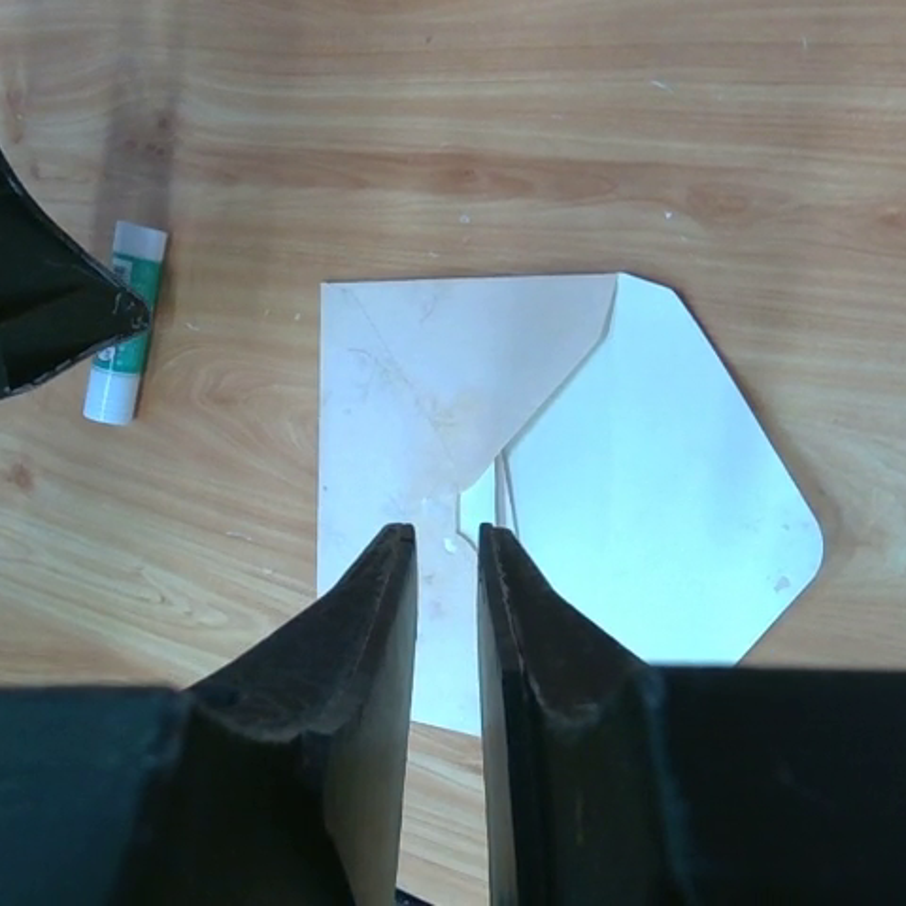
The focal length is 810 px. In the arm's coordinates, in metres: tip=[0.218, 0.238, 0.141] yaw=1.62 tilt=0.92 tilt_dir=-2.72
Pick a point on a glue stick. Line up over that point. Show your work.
Glue stick: at (138, 244)
Where the gripper would land: (597, 488)
Error right in the picture: about -0.182 m
Error up in the picture: about 0.093 m
Picture right, in the arm's axes = (cos(yaw), sin(yaw)) = (cos(1.62), sin(1.62)) = (-0.049, 0.999)
Picture up, in the arm's axes = (-sin(yaw), cos(yaw)) = (-0.999, -0.049)
Move = error right * picture right + error up * picture up = -0.182 * (-0.049, 0.999) + 0.093 * (-0.999, -0.049) = (-0.084, -0.186) m
Target = tip + move = (0.218, 0.238) + (-0.084, -0.186) = (0.134, 0.052) m
Length of the move = sqrt((-0.084)^2 + (-0.186)^2) = 0.204 m
Lined up to begin with (within 0.02 m)? 0.204 >= 0.02, so no
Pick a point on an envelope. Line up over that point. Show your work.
Envelope: at (533, 406)
Where the gripper would land: (597, 488)
Error right in the picture: about -0.022 m
Error up in the picture: about 0.026 m
Picture right, in the arm's axes = (cos(yaw), sin(yaw)) = (cos(1.62), sin(1.62)) = (-0.049, 0.999)
Picture up, in the arm's axes = (-sin(yaw), cos(yaw)) = (-0.999, -0.049)
Move = error right * picture right + error up * picture up = -0.022 * (-0.049, 0.999) + 0.026 * (-0.999, -0.049) = (-0.025, -0.023) m
Target = tip + move = (0.218, 0.238) + (-0.025, -0.023) = (0.193, 0.215) m
Length of the move = sqrt((-0.025)^2 + (-0.023)^2) = 0.034 m
Lined up to begin with (within 0.02 m)? 0.034 >= 0.02, so no
